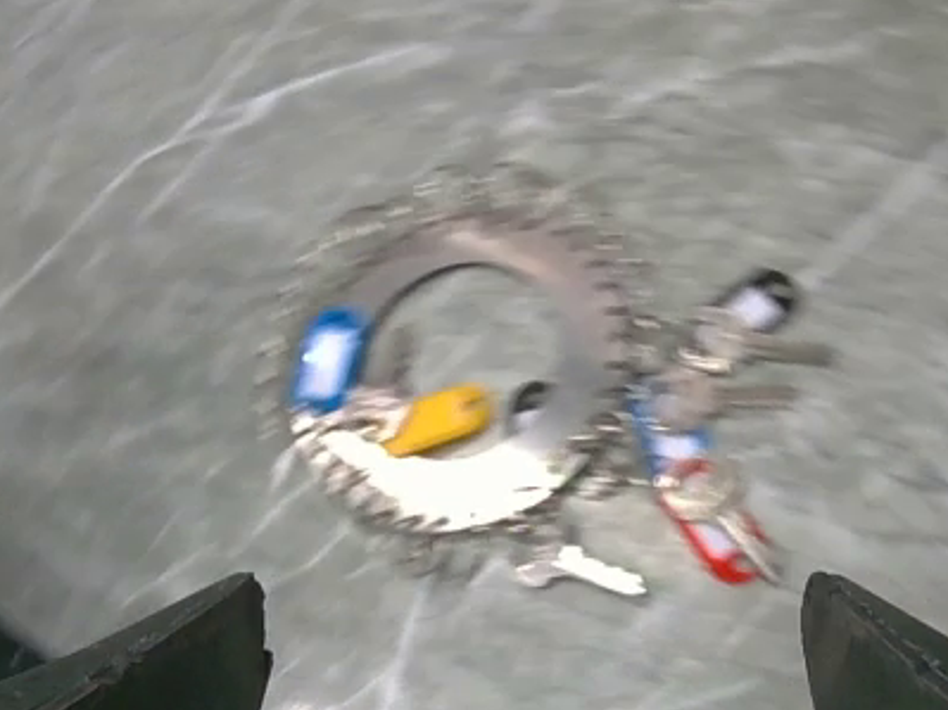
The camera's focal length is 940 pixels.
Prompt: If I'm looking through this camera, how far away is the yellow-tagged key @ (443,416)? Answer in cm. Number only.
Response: 36.0

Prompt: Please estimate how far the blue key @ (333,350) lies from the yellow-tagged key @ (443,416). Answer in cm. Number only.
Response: 5.8

